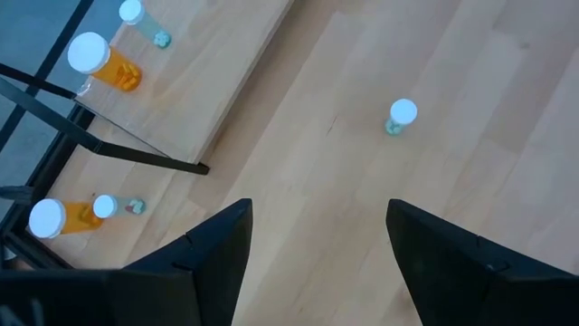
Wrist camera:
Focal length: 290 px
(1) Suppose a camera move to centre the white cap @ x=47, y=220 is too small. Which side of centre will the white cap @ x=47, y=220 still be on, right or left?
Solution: left
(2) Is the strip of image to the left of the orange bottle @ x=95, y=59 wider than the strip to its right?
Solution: no
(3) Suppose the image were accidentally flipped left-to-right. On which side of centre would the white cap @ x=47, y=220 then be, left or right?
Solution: right
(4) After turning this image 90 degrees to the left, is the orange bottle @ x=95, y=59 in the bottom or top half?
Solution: bottom
